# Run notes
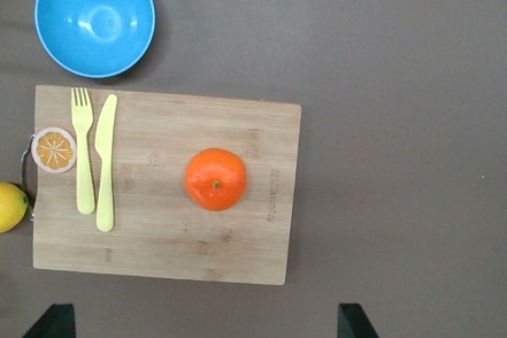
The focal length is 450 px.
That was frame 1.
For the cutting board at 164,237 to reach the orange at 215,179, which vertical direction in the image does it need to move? up
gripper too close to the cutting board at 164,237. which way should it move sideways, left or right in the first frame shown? right
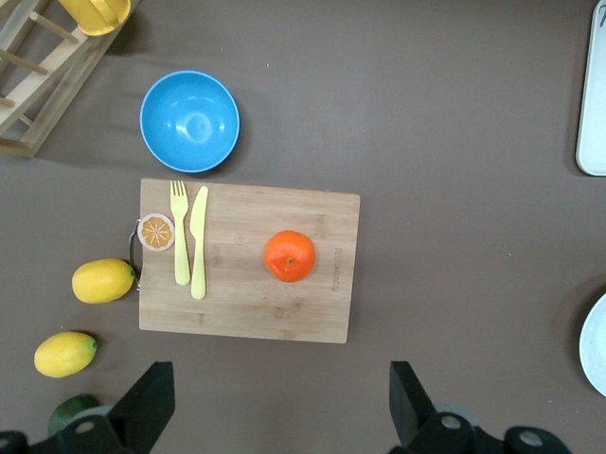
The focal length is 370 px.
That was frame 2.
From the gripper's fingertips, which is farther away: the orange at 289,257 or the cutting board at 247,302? the cutting board
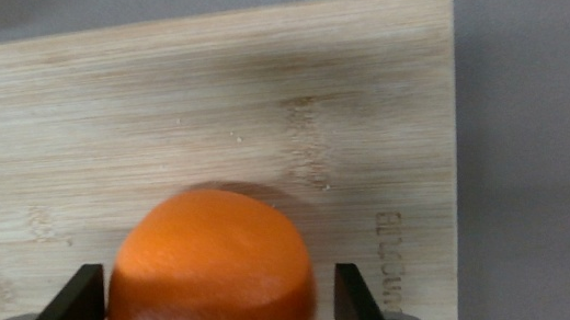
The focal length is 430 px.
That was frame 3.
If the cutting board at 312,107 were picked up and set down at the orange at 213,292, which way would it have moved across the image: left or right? left
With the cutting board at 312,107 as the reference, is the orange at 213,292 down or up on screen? down
